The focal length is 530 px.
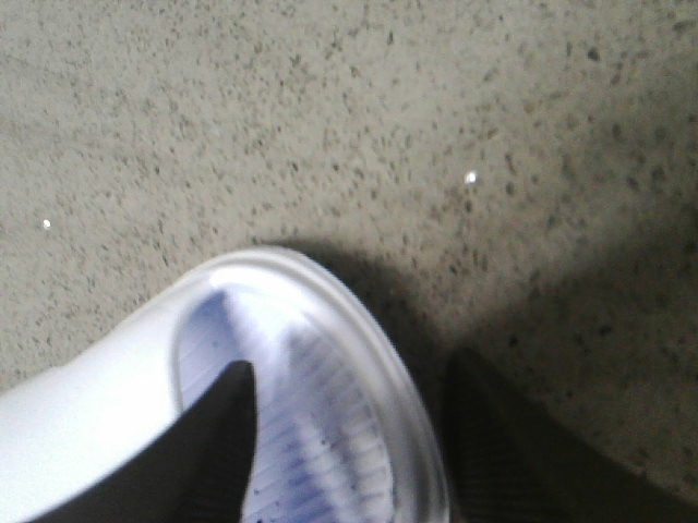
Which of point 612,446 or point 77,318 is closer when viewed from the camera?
point 612,446

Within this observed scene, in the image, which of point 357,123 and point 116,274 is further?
point 116,274

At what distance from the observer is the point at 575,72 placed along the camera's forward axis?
4.67 inches

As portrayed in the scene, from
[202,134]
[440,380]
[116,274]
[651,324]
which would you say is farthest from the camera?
[116,274]

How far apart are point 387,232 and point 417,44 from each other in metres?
0.05

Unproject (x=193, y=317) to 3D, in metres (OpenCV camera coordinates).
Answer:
(-0.041, 0.017, 0.139)

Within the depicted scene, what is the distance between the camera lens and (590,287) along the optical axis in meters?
0.11

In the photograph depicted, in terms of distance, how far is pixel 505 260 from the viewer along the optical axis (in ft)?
0.41

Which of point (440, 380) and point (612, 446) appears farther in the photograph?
point (440, 380)

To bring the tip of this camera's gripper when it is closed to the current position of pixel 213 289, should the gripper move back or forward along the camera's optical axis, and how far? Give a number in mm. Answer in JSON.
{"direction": "forward", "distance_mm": 25}

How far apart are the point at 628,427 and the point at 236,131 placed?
0.14 meters

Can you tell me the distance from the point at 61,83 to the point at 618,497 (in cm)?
26.5

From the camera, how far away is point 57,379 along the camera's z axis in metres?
0.15

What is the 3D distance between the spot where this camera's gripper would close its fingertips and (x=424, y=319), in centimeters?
2.8

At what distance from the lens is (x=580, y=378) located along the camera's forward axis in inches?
4.44

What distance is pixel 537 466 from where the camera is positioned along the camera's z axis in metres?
0.07

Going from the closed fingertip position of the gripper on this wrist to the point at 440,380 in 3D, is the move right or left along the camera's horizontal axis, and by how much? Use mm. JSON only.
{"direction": "right", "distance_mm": 20}

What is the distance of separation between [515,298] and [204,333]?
0.258ft

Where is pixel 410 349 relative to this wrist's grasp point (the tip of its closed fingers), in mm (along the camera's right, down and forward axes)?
(14, -7, 18)

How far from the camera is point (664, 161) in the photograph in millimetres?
108

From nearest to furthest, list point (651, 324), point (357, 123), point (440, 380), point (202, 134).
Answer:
point (651, 324)
point (440, 380)
point (357, 123)
point (202, 134)

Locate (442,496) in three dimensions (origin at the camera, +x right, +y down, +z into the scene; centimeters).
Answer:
(1.8, 4.9, 10.6)

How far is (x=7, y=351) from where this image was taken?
252 millimetres

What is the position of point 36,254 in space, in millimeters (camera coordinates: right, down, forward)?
(-144, 2, 244)

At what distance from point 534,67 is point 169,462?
4.33 inches

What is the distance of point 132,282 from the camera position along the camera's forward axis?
20.2cm

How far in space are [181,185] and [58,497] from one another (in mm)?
104
